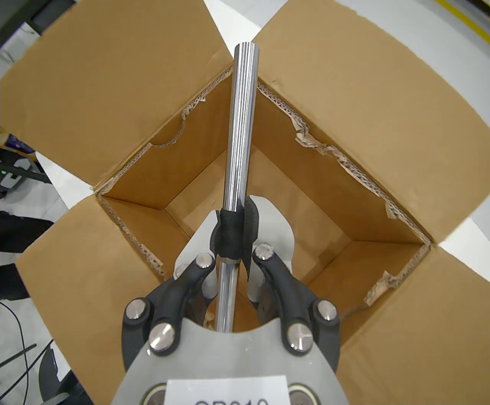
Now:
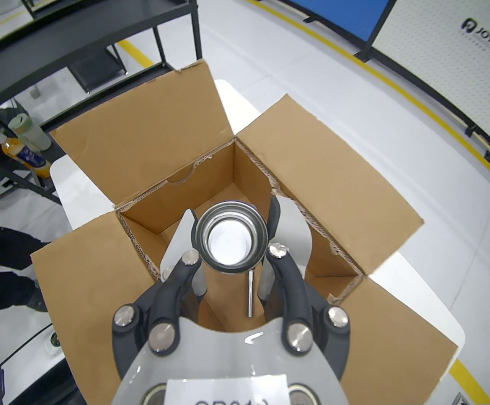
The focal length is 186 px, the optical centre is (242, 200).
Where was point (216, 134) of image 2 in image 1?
[207, 62]
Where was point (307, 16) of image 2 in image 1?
out of view
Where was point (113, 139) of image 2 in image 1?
[56, 95]
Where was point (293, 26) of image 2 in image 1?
out of view
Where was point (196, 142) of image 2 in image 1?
[178, 79]
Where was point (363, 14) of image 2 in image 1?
out of view
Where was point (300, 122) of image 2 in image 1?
[333, 22]
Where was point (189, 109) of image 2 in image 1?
[156, 25]
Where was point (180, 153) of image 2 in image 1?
[158, 100]
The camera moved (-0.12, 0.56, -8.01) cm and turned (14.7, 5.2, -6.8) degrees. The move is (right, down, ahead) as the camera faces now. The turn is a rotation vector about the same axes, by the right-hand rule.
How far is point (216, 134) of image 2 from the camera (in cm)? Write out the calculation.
Same point in image 1: (207, 62)
Lens distortion: too large to triangulate
Depth ≈ 31.5 cm
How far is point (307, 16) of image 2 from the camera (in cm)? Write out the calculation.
Same point in image 1: out of view, so can't triangulate
Depth ≈ 197.1 cm
